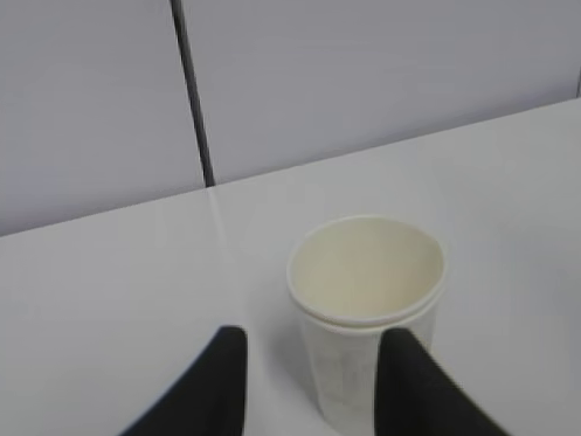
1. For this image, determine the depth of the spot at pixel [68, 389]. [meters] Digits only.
0.31
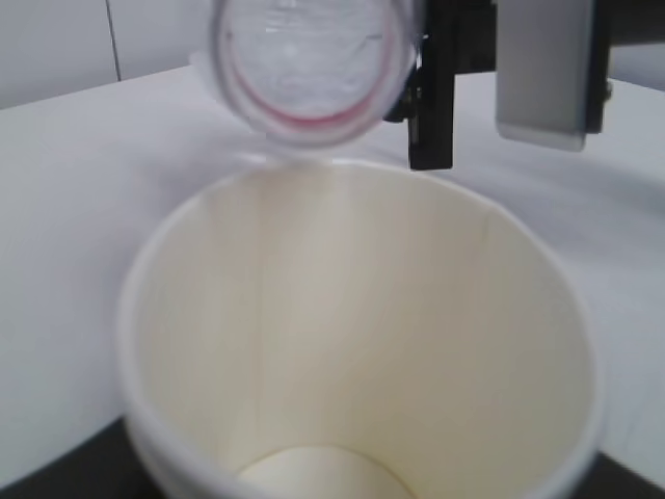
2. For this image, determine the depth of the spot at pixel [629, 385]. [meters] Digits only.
0.19
